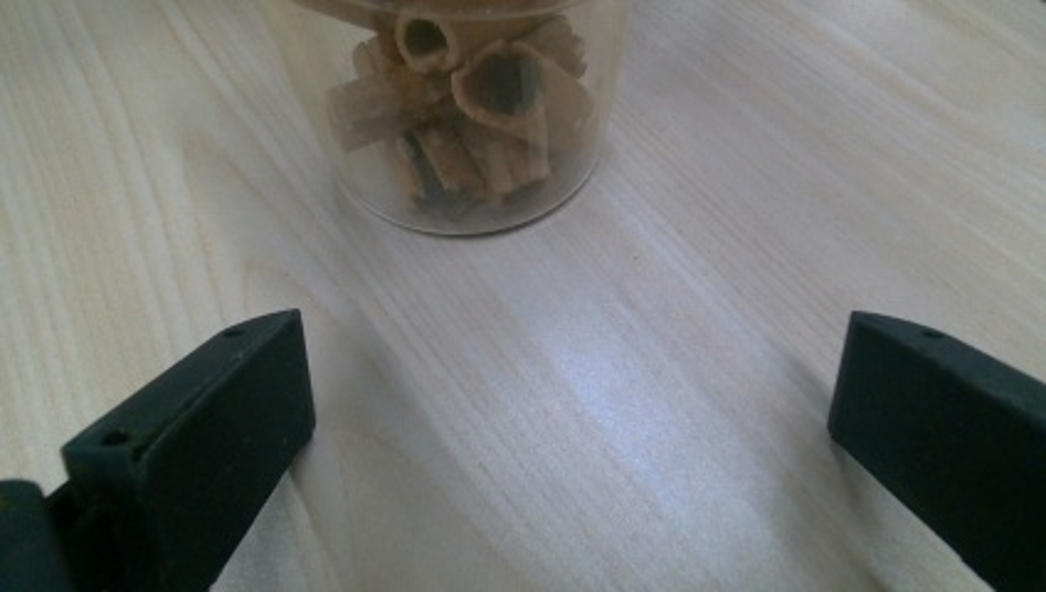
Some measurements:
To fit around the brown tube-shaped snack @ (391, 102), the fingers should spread 0.011 m.
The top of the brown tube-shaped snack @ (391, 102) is 0.035 m above the table.
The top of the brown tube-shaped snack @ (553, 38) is 0.041 m above the table.
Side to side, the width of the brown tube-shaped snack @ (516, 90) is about 0.014 m.
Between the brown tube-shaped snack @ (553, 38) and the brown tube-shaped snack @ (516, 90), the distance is 0.010 m.
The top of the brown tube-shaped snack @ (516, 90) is 0.039 m above the table.
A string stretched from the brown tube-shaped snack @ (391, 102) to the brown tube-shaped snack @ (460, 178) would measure 0.018 m.
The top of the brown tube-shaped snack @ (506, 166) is 0.027 m above the table.
